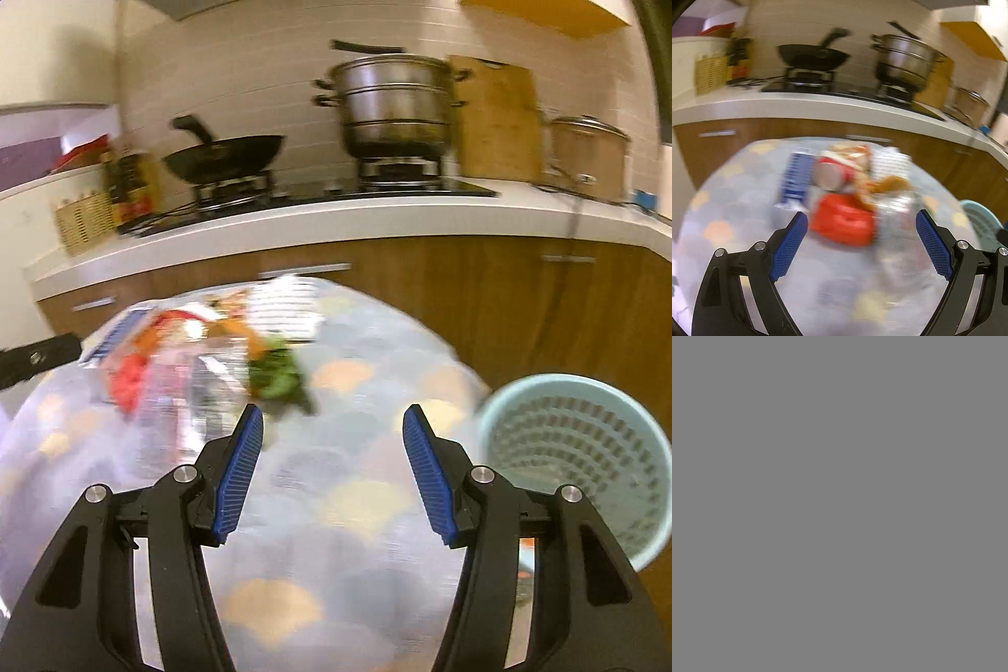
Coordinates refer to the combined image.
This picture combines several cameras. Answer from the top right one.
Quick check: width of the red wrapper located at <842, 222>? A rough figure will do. Approximately 0.09 meters
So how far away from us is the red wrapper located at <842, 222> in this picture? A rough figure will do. Approximately 0.19 meters
